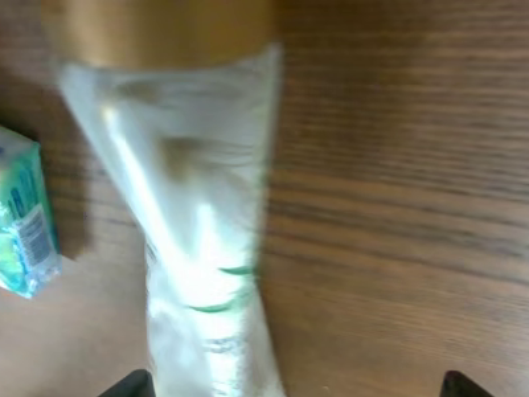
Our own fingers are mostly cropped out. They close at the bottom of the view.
By how much, and which way, is the barcode at 35,238 off to the side of the gripper? Answer in a sentence. Answer: The lateral move that lines the hand up with the barcode at 35,238 is 11.2 centimeters left.
Report the distance the barcode at 35,238 lies ahead of the fingertips along the gripper's heading. Answer in a sentence. Answer: Looking down the gripper's axis, the fingertips are behind the barcode at 35,238 by 9.5 centimeters.
